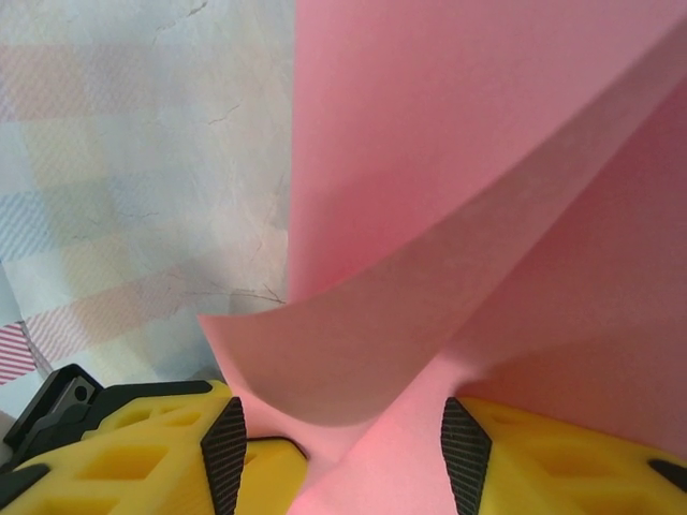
Compared with the fingertips, the pink paper sheet at 466,117 sits off to the side by 2.0cm to the right.
Looking down the gripper's axis, the fingertips are behind the pink paper sheet at 466,117 by 0.6cm.
For pointing at the pink paper sheet at 466,117, the required shift in the wrist image is up.
